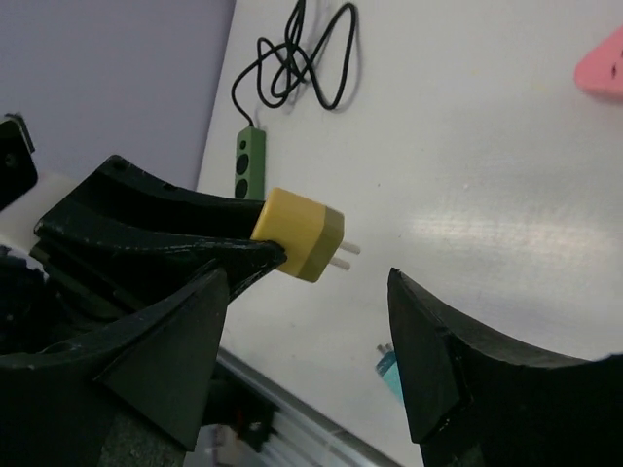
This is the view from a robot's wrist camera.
A lid slides in horizontally and hides the yellow plug located at (x=308, y=229) only after hiding the pink plug located at (x=600, y=70). From which side of the image does it enter: left or right? -> Right
Seen from in front of a backlit sign showing this photo, does the pink plug located at (x=600, y=70) appear to the left or right of the yellow plug located at (x=308, y=229)? -> Right
